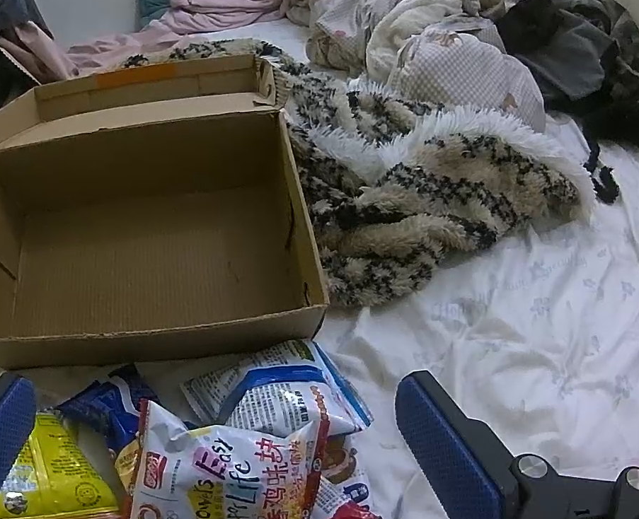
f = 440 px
What is the depth value of the point at (482, 165)?
A) 83cm
B) 302cm
C) 158cm
D) 43cm
D

closer to camera: the point at (328, 399) or the point at (412, 292)?
A) the point at (412, 292)
B) the point at (328, 399)
B

the point at (68, 100) further than 84cm from cam
A) No
B) Yes
A

camera distance: the point at (124, 438) less than the point at (9, 52)?
A) No
B) Yes
B

